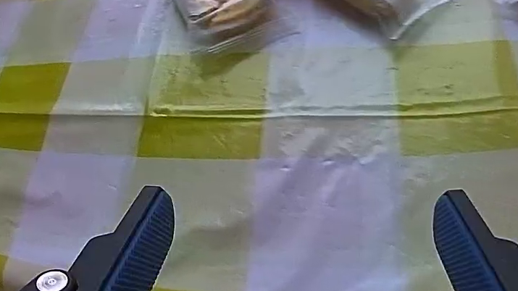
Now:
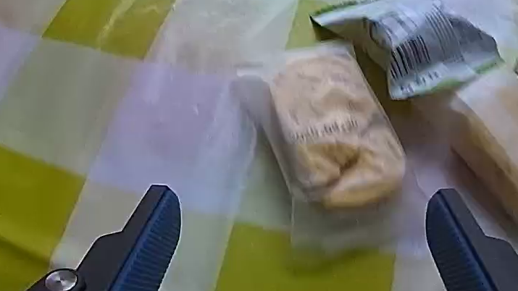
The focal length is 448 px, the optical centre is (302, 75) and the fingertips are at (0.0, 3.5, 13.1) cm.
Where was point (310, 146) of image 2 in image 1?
out of view
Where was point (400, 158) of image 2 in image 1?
out of view
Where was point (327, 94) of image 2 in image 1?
out of view
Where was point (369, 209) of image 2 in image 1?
[248, 26]
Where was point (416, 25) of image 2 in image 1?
out of view
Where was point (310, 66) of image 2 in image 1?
out of view
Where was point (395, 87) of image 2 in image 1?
out of view
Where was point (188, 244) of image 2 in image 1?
[131, 75]
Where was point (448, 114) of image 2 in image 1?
out of view
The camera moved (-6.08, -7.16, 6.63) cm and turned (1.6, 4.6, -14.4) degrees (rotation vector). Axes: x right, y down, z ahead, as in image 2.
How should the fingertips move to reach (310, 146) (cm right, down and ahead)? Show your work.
Match in image 1: out of view, so can't triangulate
Depth ≈ 14.7 cm
Right of the camera = (x − centre x) × depth / focal length = (310 − 302) × 14.7 / 448 = 0.3 cm
Down from the camera = (y − centre y) × depth / focal length = (146 − 75) × 14.7 / 448 = 2.3 cm
From the fingertips = (right, down, depth) − fingertips = (0.3, 2.3, 14.7) − (0.0, 3.5, 13.1) = (0.3, -1.2, 1.6) cm
Between the fingers? no
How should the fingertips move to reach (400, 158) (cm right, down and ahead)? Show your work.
Match in image 1: out of view, so can't triangulate
Depth ≈ 14.9 cm
Right of the camera = (x − centre x) × depth / focal length = (400 − 302) × 14.9 / 448 = 3.3 cm
Down from the camera = (y − centre y) × depth / focal length = (158 − 75) × 14.9 / 448 = 2.8 cm
From the fingertips = (right, down, depth) − fingertips = (3.3, 2.8, 14.9) − (0.0, 3.5, 13.1) = (3.3, -0.7, 1.8) cm
Between the fingers? no
